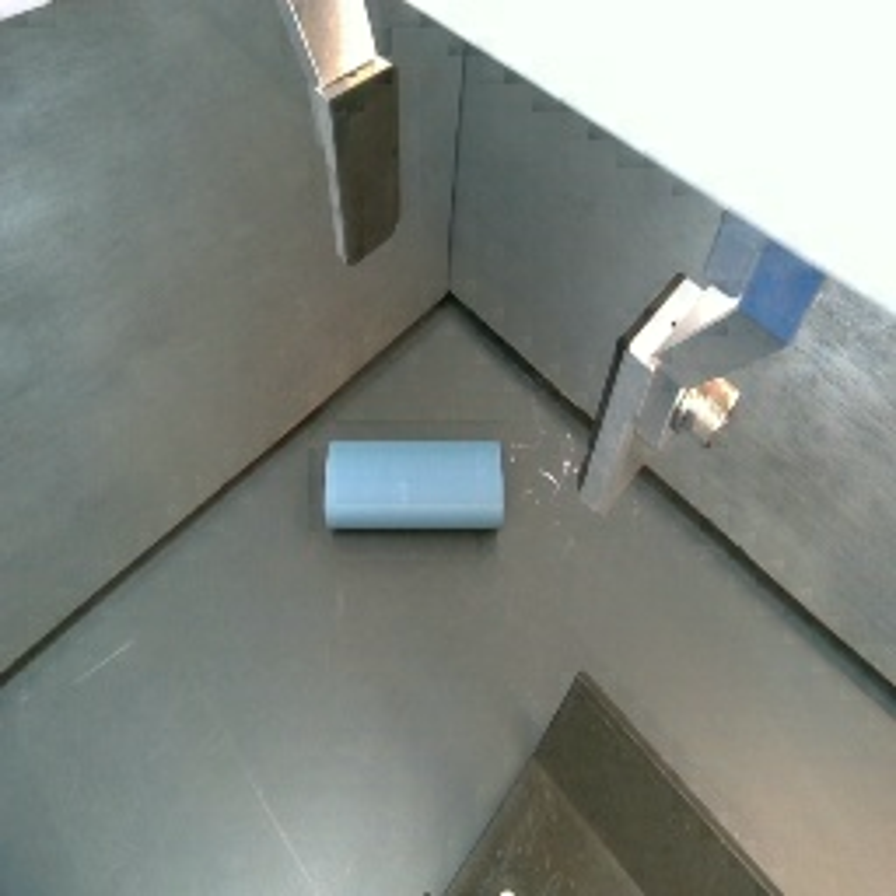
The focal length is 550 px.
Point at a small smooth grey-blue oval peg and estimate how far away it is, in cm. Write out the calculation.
Position in the image: (418, 484)
Edges: (323, 486), (502, 486)
Span in the image = 502 − 323 = 179 px
Real span ≈ 10.0 cm
Depth = focal length × real span ÷ span in the image = 550 × 10.0 ÷ 179 = 30.7 cm
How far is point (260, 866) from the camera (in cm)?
24.4
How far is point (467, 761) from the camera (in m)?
0.27
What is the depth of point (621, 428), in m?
0.12
